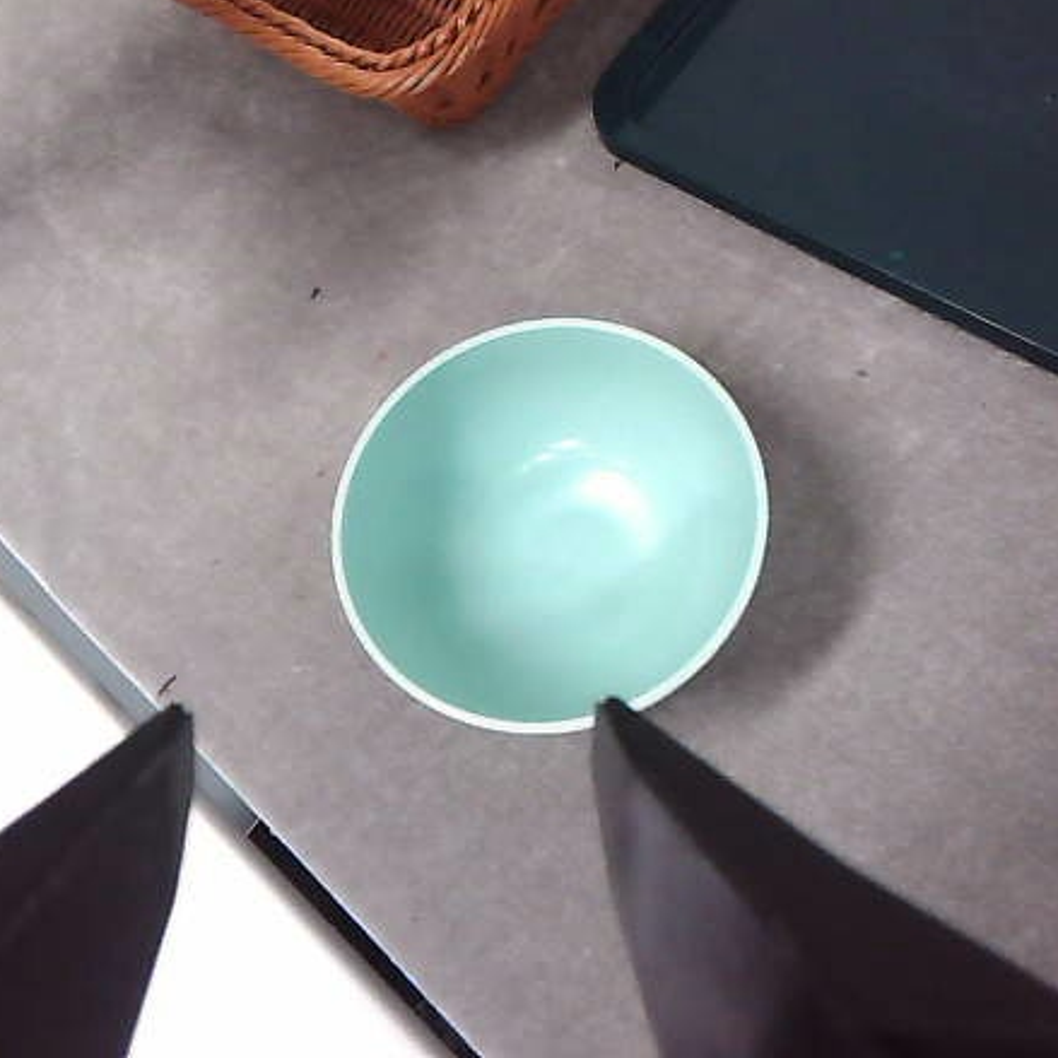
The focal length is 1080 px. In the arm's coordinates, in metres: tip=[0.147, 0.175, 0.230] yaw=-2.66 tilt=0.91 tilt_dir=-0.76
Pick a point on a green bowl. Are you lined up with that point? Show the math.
Green bowl: pixel (550, 524)
Going straight down, the gripper lands at: (678, 912)
Gap right in the image ≈ -0.027 m
Gap up in the image ≈ 0.117 m
Image right, in the arm's axes = (cos(yaw), sin(yaw)) = (cos(-2.66), sin(-2.66)) = (-0.886, -0.463)
Image up, in the arm's axes = (-sin(yaw), cos(yaw)) = (0.463, -0.886)
Move = gap right × image right + gap up × image up = -0.027 × (-0.886, -0.463) + 0.117 × (0.463, -0.886) = (0.078, -0.091) m
Target = tip + move = (0.147, 0.175) + (0.078, -0.091) = (0.225, 0.084) m
Length of the move = √(0.078² + (-0.091)²) = 0.120 m
Lined up (within 0.02 m)? 0.120 ≥ 0.02, so no
